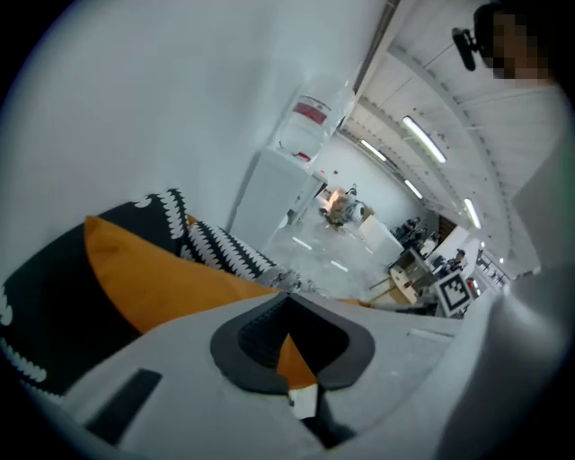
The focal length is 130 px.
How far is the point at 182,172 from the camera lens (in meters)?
0.328

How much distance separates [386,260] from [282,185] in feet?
12.598

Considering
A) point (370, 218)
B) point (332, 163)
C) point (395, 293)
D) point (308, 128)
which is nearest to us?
point (308, 128)

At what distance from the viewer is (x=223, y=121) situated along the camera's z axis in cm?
34.1

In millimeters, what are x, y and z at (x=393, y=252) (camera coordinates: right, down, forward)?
(2822, 682, 3070)

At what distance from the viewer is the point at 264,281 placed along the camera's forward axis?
377mm

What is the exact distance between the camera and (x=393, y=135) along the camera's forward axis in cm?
292.2

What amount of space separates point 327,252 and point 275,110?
1.893m

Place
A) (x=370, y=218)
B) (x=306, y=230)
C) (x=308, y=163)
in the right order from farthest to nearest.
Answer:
(x=370, y=218)
(x=306, y=230)
(x=308, y=163)

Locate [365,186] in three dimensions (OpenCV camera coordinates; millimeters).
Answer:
(3014, -1605, 4741)

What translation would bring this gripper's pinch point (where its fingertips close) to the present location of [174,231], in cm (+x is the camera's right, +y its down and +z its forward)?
(-33.0, -4.3, 21.1)

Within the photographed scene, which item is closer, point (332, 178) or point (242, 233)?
point (242, 233)

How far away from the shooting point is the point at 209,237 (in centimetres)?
39.1

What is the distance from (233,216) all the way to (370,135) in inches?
213.37

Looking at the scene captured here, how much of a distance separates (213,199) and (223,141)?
0.264 m

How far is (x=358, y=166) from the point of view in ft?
15.196

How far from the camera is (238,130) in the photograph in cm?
43.4

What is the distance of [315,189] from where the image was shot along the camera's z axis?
1.745m

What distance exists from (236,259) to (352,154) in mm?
5771

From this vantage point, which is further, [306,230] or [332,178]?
[332,178]

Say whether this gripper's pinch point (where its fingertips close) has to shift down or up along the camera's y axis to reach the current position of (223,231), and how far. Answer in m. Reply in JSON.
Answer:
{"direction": "up", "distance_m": 0.040}

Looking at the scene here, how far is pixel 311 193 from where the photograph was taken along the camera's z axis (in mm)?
1789

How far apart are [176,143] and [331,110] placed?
2.170ft

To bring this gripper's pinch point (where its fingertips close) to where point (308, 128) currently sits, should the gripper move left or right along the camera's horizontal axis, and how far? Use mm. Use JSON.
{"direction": "right", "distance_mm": 93}

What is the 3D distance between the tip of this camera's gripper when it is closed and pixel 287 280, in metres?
0.312

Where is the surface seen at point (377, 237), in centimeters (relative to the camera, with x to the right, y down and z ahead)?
(248.9, 28.0, 334.3)

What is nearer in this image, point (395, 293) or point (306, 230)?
point (395, 293)
